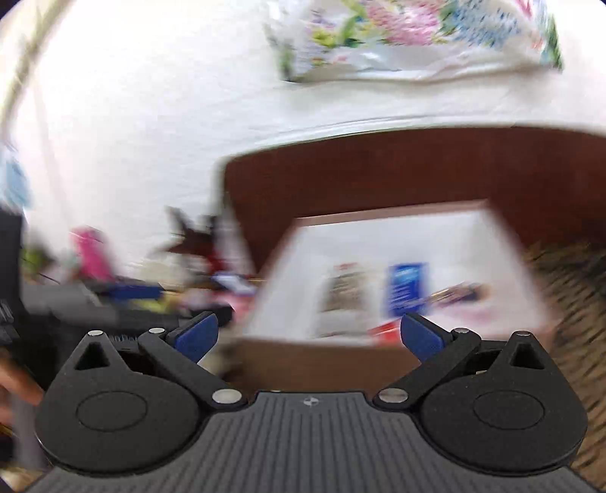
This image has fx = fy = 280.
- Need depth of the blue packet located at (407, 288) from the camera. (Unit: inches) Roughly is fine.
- 16 in, roughly.
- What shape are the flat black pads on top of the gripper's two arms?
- Rounded, roughly circular
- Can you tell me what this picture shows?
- A dark gripper with blue pads on its fingers faces an open, white-lined box holding a few small items, with a dark brown headboard-like panel and a white wall behind it.
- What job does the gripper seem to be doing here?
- Apparently picking or placing items in a box
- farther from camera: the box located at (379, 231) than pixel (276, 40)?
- yes
